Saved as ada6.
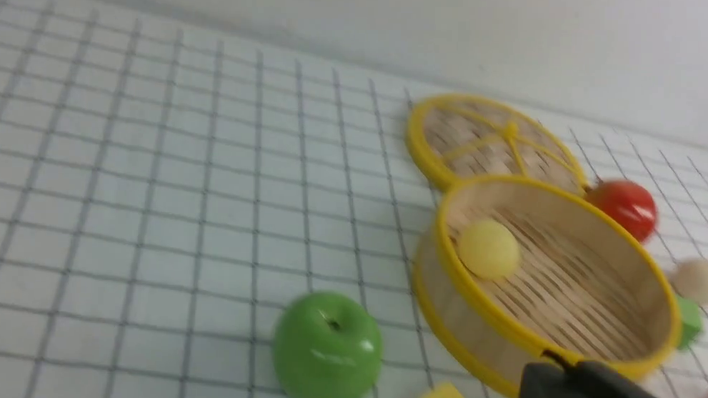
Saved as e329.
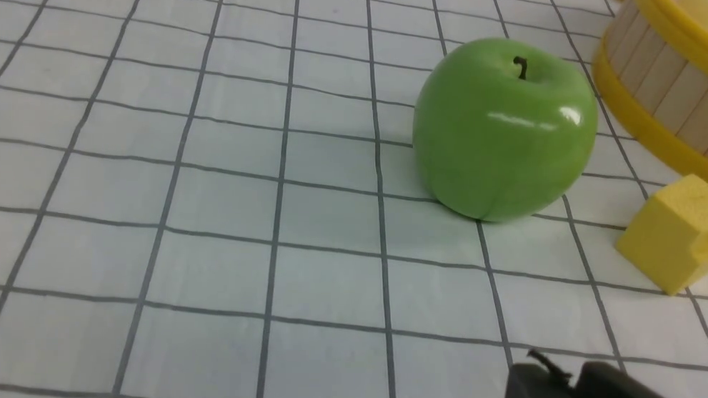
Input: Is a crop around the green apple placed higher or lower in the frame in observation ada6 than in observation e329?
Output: lower
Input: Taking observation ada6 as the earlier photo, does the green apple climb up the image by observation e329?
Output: yes
